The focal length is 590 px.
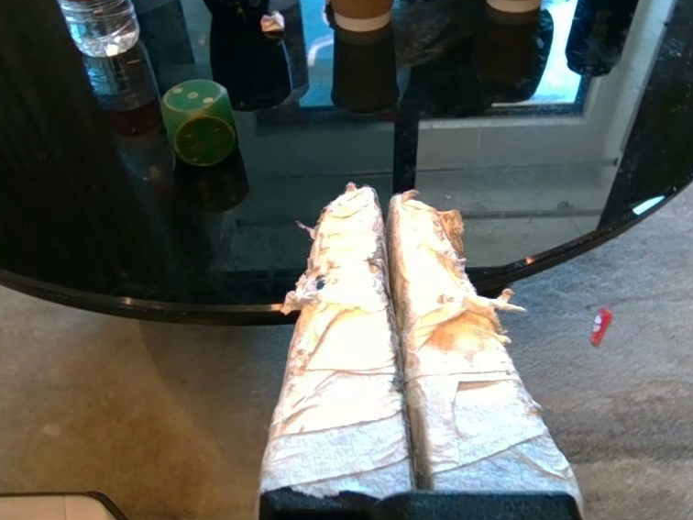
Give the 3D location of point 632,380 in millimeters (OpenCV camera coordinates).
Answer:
(382, 162, 798)

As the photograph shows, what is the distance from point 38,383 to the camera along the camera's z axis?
2.708ft

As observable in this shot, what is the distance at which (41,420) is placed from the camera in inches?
31.08

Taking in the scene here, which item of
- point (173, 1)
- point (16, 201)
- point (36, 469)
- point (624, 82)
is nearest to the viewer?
point (16, 201)

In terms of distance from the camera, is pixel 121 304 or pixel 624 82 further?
pixel 624 82

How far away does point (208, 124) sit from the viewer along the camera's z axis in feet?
1.420

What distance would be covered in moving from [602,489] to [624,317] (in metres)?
0.264

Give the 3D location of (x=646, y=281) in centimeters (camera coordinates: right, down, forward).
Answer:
(45.6, 3.3, 90.7)

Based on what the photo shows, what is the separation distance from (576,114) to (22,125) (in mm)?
483

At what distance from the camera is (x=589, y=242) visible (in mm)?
403

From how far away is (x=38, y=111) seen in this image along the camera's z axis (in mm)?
523

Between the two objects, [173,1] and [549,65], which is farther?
[173,1]

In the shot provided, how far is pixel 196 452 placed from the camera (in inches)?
29.68

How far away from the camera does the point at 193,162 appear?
0.449 metres

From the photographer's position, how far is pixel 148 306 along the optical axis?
14.60 inches

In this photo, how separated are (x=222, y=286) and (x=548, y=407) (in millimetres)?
557

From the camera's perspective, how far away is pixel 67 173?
0.464 meters

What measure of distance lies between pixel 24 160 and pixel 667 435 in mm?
786

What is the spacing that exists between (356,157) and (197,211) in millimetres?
131

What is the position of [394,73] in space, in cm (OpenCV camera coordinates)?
(4.2, -17.3, 54.4)

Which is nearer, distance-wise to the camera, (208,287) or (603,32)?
(208,287)

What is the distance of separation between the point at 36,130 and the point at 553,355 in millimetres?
692

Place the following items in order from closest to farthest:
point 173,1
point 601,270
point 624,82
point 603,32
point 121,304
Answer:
point 121,304 < point 624,82 < point 603,32 < point 173,1 < point 601,270
